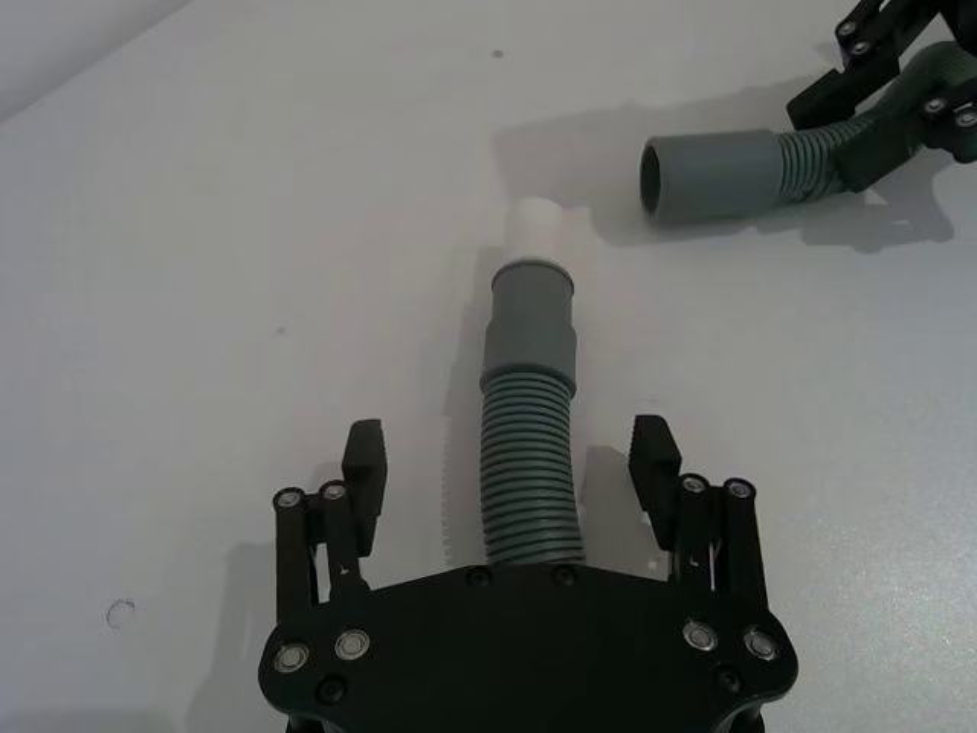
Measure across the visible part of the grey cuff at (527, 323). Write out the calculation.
Actual size ≈ 2.0 cm
Endpoints: (489, 321), (573, 327)
Apparent size = √((573 − 489)² + (327 − 321)²) = 84 px
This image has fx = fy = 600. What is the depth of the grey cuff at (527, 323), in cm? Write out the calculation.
Depth = focal length × actual size ÷ apparent size = 600 × 2.0 ÷ 84 = 14.3 cm
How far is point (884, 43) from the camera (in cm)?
16.9
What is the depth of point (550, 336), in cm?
13.9
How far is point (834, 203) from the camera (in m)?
0.20
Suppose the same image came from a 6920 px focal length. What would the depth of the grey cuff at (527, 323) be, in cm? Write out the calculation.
Depth = focal length × actual size ÷ apparent size = 6920 × 2.0 ÷ 84 = 164.8 cm
